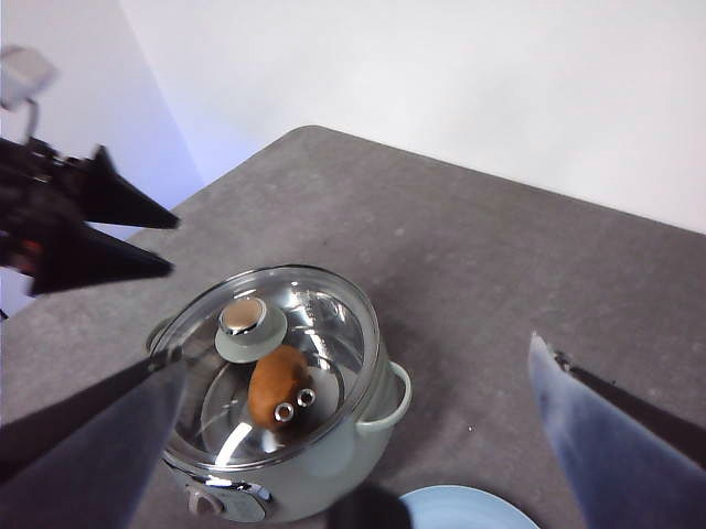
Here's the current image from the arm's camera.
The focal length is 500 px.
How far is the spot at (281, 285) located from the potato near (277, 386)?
About 119 mm, straight-line.
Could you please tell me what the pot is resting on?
The pot is resting on a dark grey tabletop.
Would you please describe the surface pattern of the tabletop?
The tabletop has a mottled, dark grey surface.
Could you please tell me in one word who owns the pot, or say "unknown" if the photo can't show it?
Unknown
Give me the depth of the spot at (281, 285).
Estimated at 567 mm.
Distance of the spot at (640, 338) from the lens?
It's roughly 588 mm from the lens.
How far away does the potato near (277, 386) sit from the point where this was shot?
Looks like 500 mm.
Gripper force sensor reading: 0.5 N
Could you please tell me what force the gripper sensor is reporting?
0.5 N
